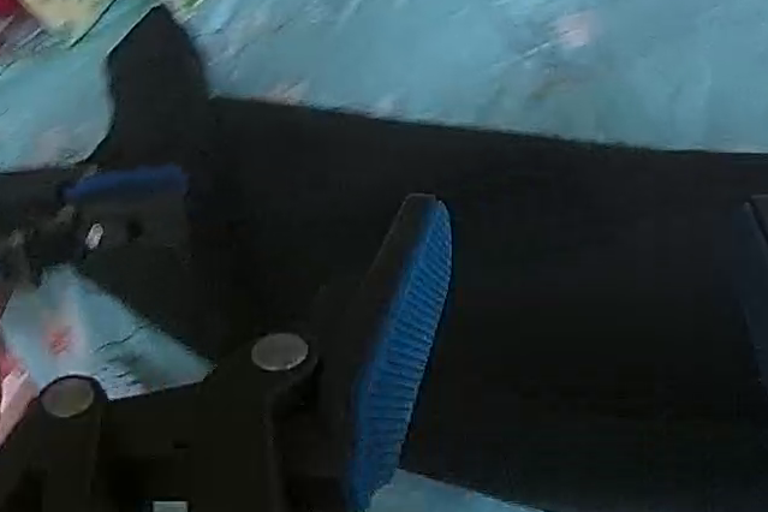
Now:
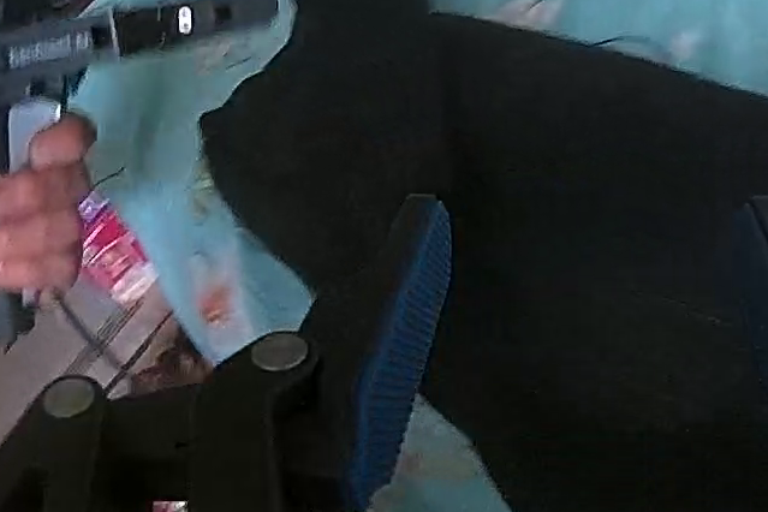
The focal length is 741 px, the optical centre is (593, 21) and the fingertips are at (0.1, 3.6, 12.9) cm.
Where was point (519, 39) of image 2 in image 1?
[282, 110]
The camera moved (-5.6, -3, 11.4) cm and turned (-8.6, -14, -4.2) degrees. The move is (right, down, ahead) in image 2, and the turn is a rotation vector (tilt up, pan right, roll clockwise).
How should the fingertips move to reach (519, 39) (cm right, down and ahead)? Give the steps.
Same point in image 1: (282, 110)
Lens distortion: too large to triangulate
Estimated depth ≈ 30.3 cm
Right of the camera = (x − centre x) × depth / focal length = (519 − 593) × 30.3 / 741 = -3.0 cm
Down from the camera = (y − centre y) × depth / focal length = (39 − 21) × 30.3 / 741 = 0.7 cm
From the fingertips = (right, down, depth) − fingertips = (-3.0, 0.7, 30.3) − (0.1, 3.6, 12.9) = (-3.1, -2.9, 17.4) cm
Between the fingers? no
